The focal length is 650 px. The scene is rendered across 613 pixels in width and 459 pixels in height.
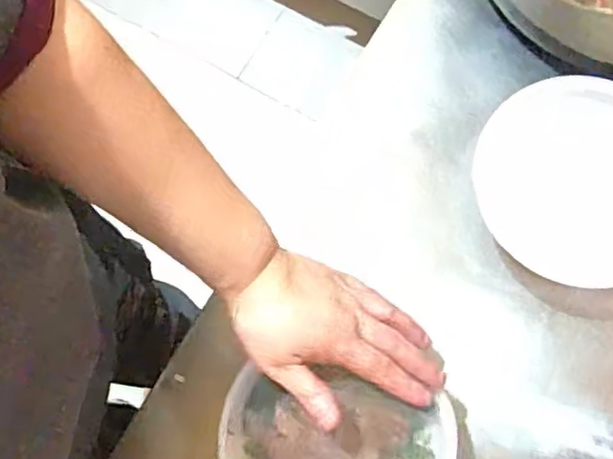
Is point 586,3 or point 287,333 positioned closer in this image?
point 287,333

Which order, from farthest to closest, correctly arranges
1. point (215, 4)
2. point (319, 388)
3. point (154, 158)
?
point (215, 4) → point (319, 388) → point (154, 158)

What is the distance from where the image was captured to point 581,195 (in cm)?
48.9

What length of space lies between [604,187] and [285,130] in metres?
0.899

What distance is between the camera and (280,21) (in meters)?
1.379

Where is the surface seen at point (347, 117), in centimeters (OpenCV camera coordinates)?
(8.2, -22.6, 129.8)

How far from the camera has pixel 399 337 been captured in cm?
45.3

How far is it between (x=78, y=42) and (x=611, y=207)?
15.21 inches

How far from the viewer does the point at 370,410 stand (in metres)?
0.462

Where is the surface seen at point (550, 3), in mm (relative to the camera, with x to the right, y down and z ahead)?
(186, -173, 488)

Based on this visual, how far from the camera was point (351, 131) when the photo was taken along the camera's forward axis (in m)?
1.287

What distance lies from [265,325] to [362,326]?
0.070 m

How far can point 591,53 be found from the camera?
0.505m

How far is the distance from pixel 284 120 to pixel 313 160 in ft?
0.379

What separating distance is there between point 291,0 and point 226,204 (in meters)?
1.072

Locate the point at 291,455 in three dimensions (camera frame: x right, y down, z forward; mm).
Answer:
(-10, 157, 453)

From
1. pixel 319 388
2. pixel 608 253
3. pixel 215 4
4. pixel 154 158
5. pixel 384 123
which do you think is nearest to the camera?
pixel 154 158

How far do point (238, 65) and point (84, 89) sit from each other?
3.506 ft

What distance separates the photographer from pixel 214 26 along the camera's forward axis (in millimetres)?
1383

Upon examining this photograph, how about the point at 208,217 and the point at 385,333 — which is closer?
the point at 208,217

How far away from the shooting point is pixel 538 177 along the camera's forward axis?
1.629 ft

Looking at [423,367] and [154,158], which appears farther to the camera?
[423,367]

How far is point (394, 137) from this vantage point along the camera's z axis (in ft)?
4.023
